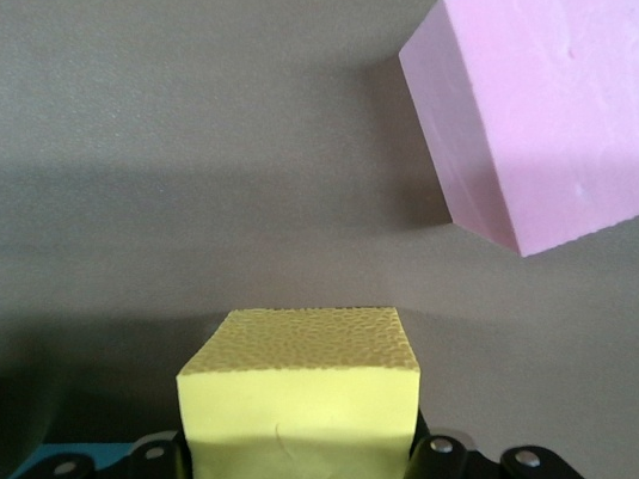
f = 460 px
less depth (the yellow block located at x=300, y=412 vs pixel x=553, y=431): yellow block located at x=300, y=412
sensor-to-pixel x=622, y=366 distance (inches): 6.8
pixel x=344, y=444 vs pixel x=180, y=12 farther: pixel x=180, y=12
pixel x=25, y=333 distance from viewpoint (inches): 6.9
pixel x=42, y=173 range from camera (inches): 6.5
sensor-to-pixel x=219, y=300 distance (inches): 6.8
